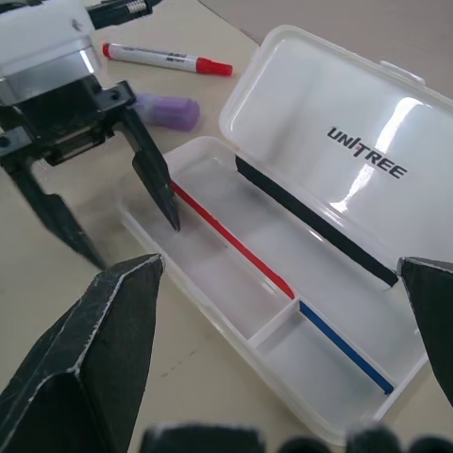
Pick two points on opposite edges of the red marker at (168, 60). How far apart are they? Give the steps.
True size: about 12.7 cm
Endpoints: (102, 50), (232, 70)
Size in the image = sqrt((232 - 102)^2 + (70 - 50)^2) = 132 px
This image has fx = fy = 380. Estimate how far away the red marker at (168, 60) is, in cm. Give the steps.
Distance from the camera = focal length * true size / size in the image = 380 * 12.7 / 132 = 36.6 cm
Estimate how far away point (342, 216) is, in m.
0.223
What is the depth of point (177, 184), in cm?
25.2
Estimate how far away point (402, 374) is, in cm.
17.9
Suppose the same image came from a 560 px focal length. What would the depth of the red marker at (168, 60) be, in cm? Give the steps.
Distance from the camera = focal length * true size / size in the image = 560 * 12.7 / 132 = 53.9 cm
